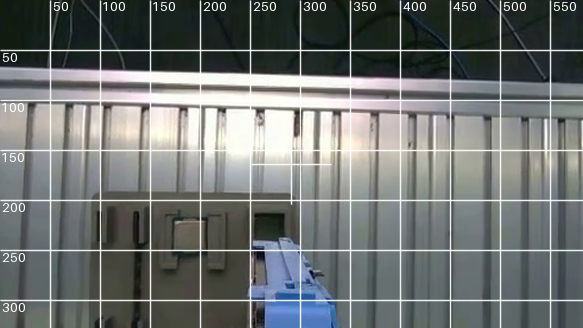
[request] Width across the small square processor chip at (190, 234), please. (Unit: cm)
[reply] Maybe 3.3 centimetres.
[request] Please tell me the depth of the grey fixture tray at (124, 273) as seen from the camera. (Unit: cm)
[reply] Approximately 47.5 centimetres.
